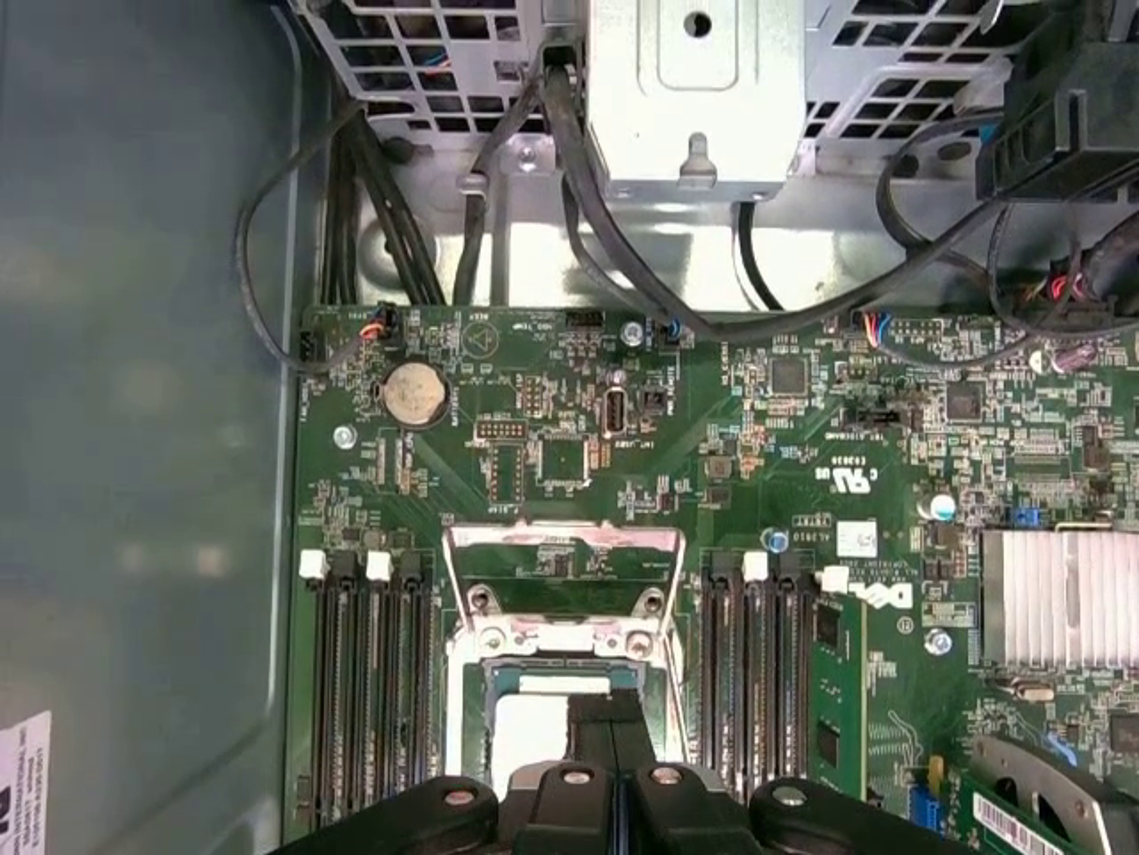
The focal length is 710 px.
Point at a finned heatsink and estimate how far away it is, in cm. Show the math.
Location: (1061, 588)
Edge pixels: (1060, 531), (1060, 667)
Size in pixels = 667 - 531 = 136 px
Actual size ≈ 4.2 cm
Distance = focal length × actual size / size in pixels = 710 × 4.2 / 136 = 21.9 cm
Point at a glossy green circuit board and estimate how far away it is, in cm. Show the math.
Location: (673, 453)
Edge pixels: (301, 573), (983, 573)
Size in pixels = 983 - 301 = 682 px
Actual size ≈ 21.7 cm
Distance = focal length × actual size / size in pixels = 710 × 21.7 / 682 = 22.6 cm
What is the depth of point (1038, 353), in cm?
23.3
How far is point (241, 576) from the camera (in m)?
0.202
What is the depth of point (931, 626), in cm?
22.7
